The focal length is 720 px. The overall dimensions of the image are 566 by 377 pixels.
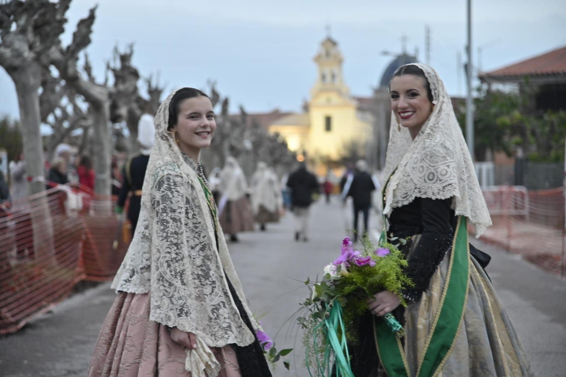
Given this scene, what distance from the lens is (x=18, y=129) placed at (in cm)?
3784

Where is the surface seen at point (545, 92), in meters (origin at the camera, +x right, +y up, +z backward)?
(11.15, 4.08, -30.50)

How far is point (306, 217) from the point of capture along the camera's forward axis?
16.8m

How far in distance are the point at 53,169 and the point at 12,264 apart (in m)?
4.84

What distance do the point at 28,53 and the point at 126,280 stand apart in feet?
21.0

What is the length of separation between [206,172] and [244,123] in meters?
18.1

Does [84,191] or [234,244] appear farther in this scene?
[234,244]

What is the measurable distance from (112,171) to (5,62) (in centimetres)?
669

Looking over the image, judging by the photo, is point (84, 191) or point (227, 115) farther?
point (227, 115)

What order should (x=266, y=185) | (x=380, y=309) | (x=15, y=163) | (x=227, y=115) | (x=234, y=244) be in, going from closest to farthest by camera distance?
(x=380, y=309)
(x=15, y=163)
(x=234, y=244)
(x=266, y=185)
(x=227, y=115)

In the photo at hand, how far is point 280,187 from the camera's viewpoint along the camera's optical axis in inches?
1564

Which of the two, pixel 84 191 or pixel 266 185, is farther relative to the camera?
pixel 266 185

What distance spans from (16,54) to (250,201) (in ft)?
44.5

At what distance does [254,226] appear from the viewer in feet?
60.1

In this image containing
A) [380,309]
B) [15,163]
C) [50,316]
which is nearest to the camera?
[380,309]

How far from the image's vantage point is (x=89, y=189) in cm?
1321

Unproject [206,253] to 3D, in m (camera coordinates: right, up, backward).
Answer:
(-0.36, -0.31, -3.41)

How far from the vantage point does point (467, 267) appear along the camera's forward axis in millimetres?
3258

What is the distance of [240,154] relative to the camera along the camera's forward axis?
104 feet

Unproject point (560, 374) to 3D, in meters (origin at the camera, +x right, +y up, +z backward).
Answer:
(2.01, -1.35, -5.22)

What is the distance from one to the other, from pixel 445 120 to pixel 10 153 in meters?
34.6

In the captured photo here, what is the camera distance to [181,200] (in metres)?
3.33

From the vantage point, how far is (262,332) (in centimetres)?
363
